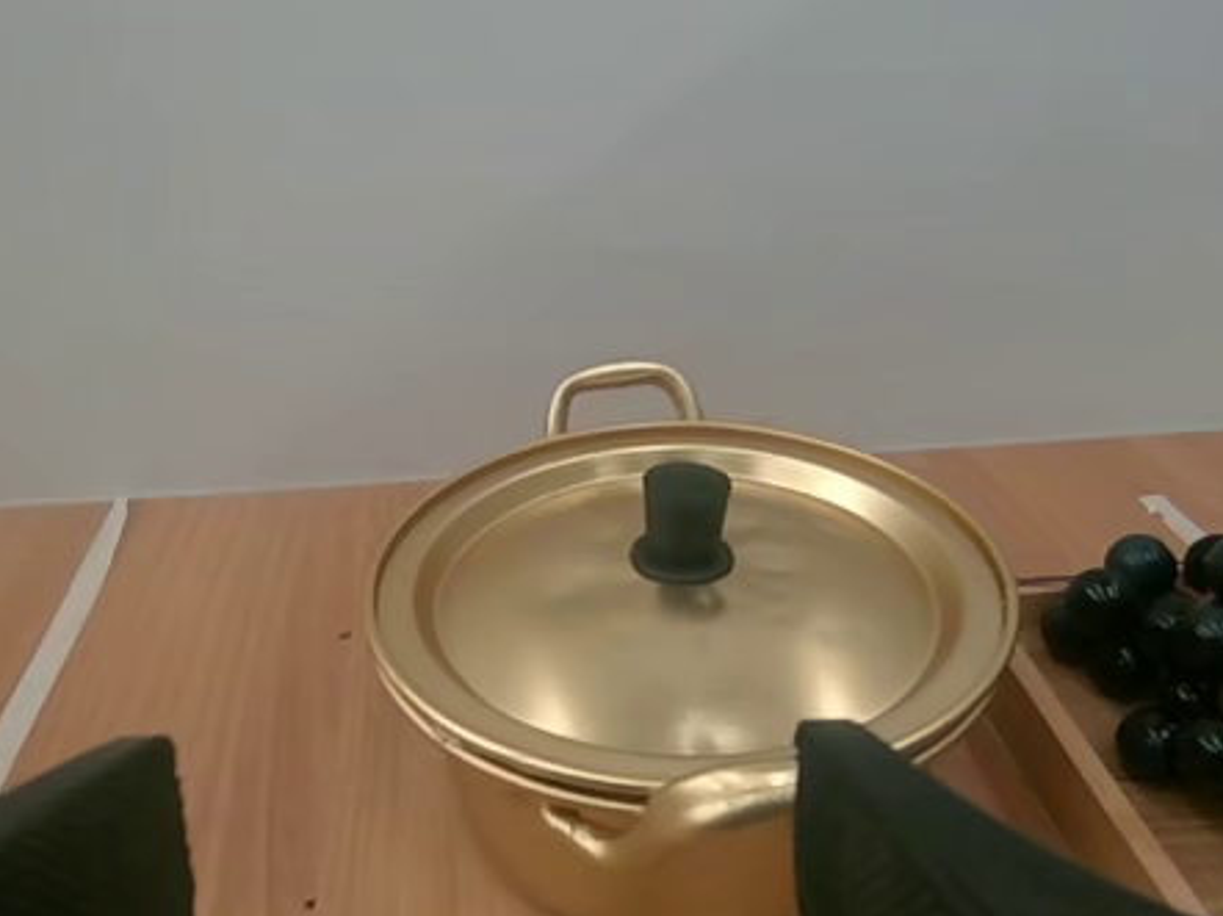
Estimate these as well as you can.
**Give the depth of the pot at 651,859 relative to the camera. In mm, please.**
221 millimetres

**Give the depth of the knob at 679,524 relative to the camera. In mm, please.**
275 millimetres

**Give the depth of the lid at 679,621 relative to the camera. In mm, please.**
268 millimetres

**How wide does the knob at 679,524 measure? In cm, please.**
2.1 centimetres

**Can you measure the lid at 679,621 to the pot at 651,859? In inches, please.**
2.6 inches

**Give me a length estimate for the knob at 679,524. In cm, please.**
3.2 centimetres

